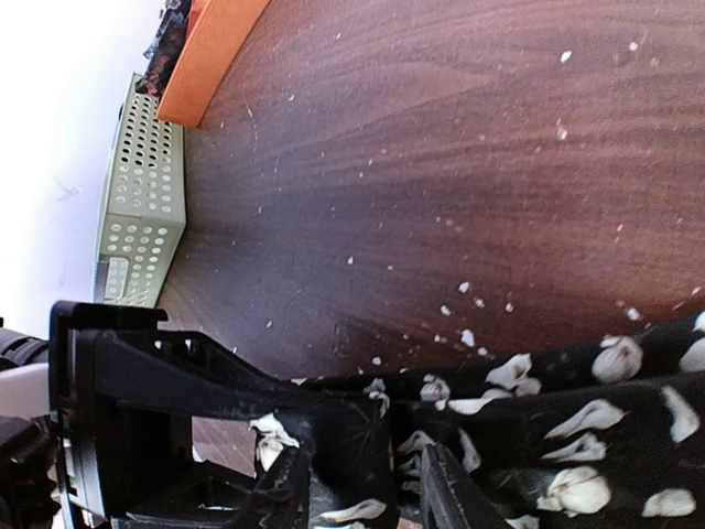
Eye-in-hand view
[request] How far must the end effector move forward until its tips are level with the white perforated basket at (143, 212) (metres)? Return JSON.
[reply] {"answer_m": 0.232}
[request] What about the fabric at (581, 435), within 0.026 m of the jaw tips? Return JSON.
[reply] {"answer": false}
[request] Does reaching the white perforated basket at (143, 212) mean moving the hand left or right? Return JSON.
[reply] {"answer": "left"}
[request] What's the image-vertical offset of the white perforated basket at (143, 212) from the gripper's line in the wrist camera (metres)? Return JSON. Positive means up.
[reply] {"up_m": 0.010}
